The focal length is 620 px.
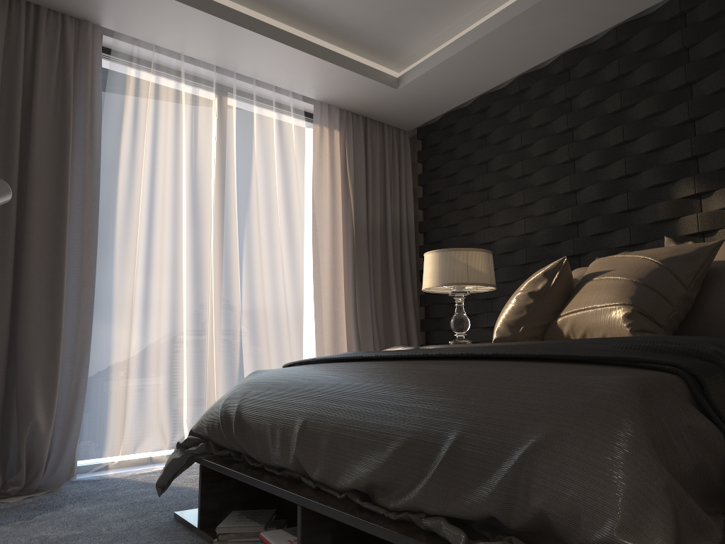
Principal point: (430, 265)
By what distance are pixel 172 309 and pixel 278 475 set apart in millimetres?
2156

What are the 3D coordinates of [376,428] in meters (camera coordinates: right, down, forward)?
(-0.12, 0.37, 1.41)

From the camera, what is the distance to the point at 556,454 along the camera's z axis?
1.01 meters

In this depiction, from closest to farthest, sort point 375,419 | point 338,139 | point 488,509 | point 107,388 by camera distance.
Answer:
1. point 488,509
2. point 375,419
3. point 107,388
4. point 338,139

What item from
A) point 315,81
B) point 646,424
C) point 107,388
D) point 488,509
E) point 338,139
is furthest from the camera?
point 338,139

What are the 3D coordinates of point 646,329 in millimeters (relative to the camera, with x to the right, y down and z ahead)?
(752, 223, 2172)

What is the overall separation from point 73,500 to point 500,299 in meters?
2.68

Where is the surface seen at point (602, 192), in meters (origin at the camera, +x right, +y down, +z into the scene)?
(1.00, -0.43, 3.63)

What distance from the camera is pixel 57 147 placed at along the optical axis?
3.28m

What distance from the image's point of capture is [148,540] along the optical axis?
2.12 m

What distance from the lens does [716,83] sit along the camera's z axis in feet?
10.2

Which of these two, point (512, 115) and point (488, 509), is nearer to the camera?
point (488, 509)

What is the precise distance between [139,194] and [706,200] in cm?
311

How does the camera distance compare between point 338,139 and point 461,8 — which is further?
point 338,139

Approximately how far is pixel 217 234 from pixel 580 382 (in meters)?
3.34

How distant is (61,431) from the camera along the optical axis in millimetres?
3101

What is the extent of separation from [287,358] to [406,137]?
217 cm

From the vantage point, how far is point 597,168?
12.2ft

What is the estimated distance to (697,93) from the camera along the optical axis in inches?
128

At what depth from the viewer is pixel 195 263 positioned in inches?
151

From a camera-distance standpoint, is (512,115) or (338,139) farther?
(338,139)

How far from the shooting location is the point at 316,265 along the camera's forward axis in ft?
14.7

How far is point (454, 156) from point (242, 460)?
10.6ft
